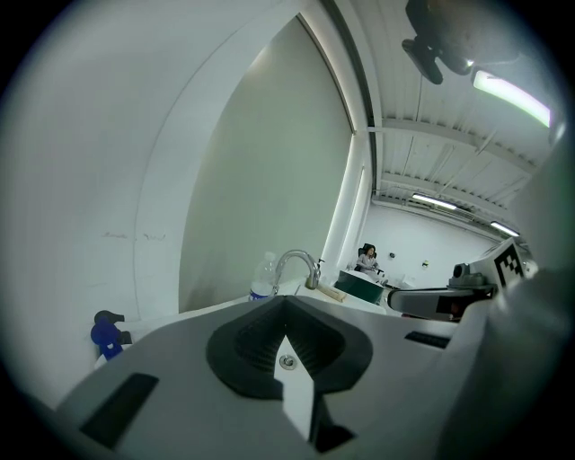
Measure how far pixel x=395, y=209 and pixel x=318, y=247 are from each other.
[A] 2.0 meters
[B] 3.3 meters
[C] 5.5 meters
B

Is pixel x=252, y=210 farther from the camera than pixel x=243, y=143, or is it the other way around?
[A] pixel x=243, y=143
[B] pixel x=252, y=210
B

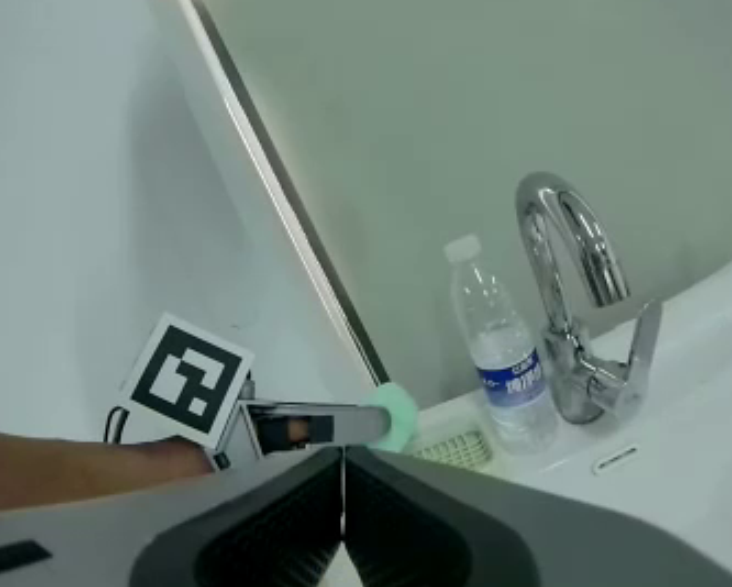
Measure how far pixel x=398, y=581 and pixel x=62, y=282 are from each other.
[A] 0.6 meters
[B] 0.3 meters
A

Is pixel x=302, y=278 farther from the camera than pixel x=482, y=374, or is it the other way around?
[A] pixel x=482, y=374
[B] pixel x=302, y=278
B

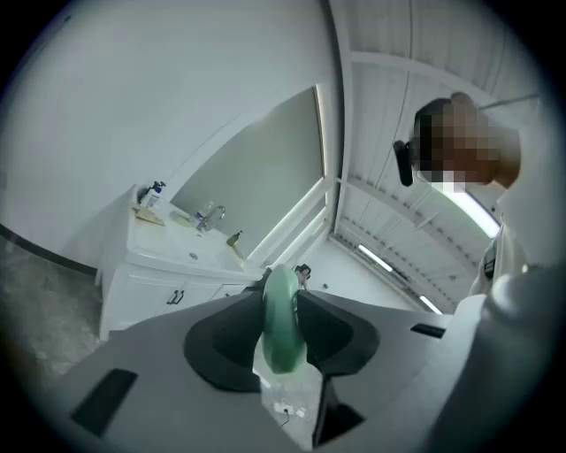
Measure how far pixel x=310, y=123 and pixel x=339, y=111 are from each other.
[A] 0.1 meters
[B] 0.2 meters
[C] 0.4 meters
[D] 0.3 meters
C

Is pixel x=283, y=211 farther from the camera than pixel x=310, y=123, or is it the other way around?
[A] pixel x=310, y=123
[B] pixel x=283, y=211
B

